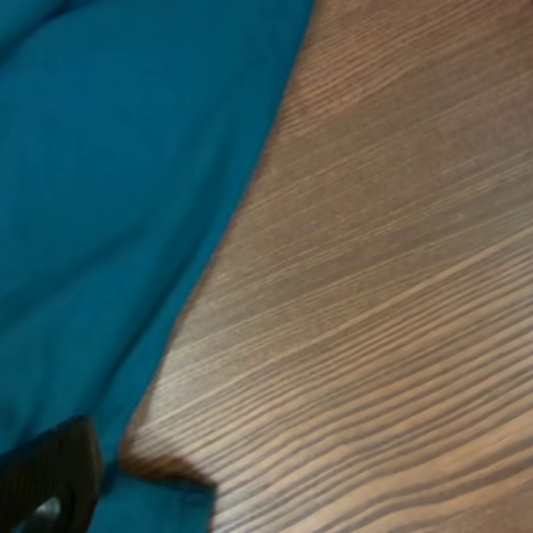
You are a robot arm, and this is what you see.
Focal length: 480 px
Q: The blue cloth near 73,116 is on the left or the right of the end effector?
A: left
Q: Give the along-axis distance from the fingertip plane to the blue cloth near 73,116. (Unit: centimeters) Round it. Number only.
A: 25
